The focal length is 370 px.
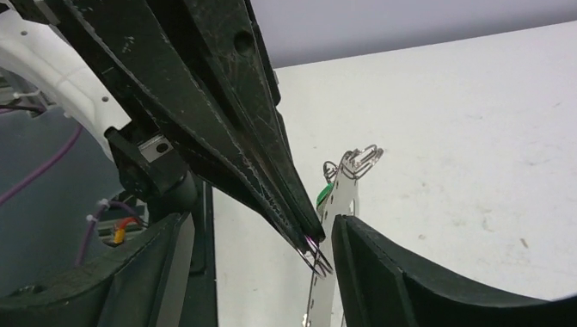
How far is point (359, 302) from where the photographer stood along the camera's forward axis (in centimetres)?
11.0

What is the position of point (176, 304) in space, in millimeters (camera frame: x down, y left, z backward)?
(49, 39, -125)

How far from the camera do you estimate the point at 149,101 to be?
0.495 ft

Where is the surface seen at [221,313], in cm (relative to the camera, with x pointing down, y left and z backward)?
(15.9, 7.1, -38.7)

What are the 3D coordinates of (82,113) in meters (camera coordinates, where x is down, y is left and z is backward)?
(-0.051, 0.209, -0.369)

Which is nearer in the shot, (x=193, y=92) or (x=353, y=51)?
(x=193, y=92)

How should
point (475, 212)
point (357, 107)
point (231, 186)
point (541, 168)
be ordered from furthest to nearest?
point (357, 107), point (541, 168), point (475, 212), point (231, 186)

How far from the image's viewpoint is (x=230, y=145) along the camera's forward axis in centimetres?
13.6

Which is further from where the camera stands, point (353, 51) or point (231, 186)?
point (353, 51)

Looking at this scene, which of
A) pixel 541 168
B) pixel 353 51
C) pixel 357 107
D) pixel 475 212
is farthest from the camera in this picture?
pixel 353 51

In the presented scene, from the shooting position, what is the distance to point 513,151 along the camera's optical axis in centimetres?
51.4

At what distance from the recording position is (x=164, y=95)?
0.418 feet

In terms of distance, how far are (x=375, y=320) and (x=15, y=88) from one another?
71.3cm

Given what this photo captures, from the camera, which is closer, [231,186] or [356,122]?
[231,186]

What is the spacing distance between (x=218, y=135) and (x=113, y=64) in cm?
4.9

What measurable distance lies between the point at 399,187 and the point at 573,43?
45.3 centimetres

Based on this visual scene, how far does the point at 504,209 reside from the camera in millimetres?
455

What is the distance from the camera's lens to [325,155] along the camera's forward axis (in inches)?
20.72

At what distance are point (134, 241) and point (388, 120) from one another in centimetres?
50.8

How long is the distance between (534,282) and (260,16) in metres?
0.524

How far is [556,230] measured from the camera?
0.433 meters

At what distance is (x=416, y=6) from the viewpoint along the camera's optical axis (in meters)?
0.656

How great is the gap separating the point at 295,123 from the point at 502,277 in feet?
1.087
